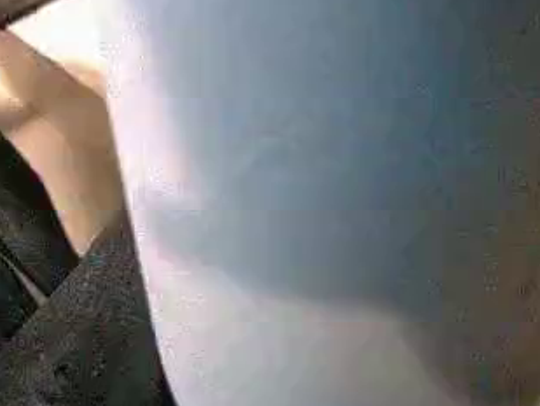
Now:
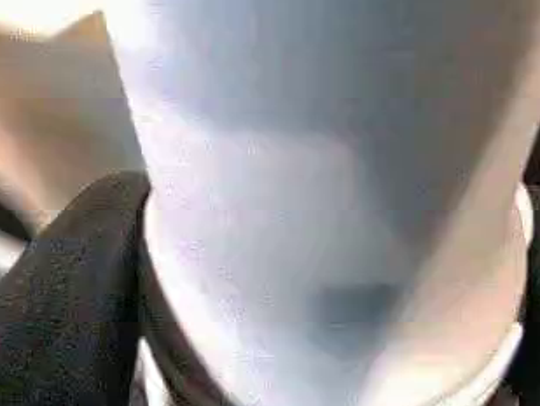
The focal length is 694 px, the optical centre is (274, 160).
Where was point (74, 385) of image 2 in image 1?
on the gripper
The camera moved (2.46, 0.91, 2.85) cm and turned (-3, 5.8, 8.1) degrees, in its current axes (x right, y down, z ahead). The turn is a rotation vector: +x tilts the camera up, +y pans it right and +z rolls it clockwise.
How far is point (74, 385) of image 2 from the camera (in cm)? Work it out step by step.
Match in image 1: it moves with the camera, so can't triangulate
Depth by eye ~ 6.6 cm
